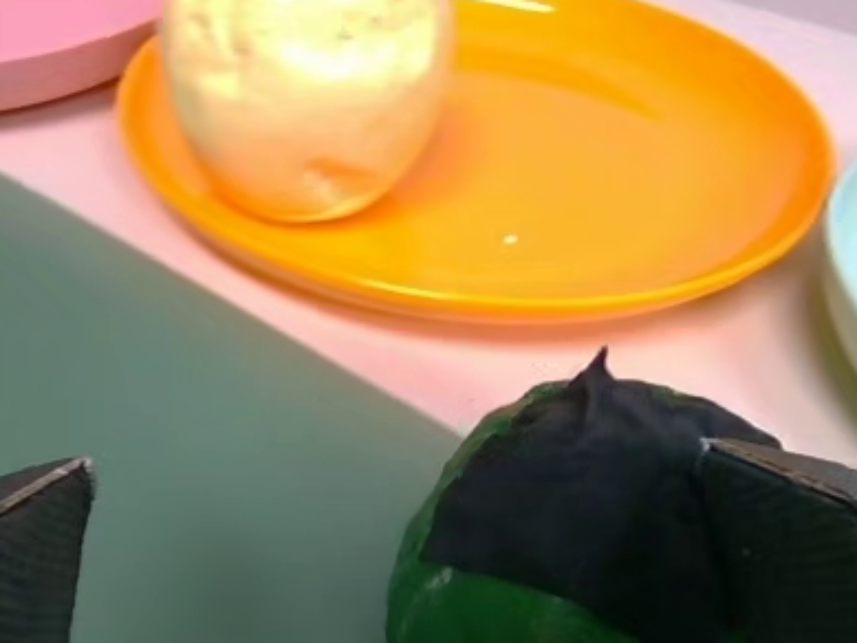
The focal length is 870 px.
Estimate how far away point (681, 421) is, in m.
0.102
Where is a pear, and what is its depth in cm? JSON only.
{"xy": [309, 14], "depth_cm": 18.5}
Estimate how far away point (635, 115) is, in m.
0.272
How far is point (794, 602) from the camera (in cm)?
8.0
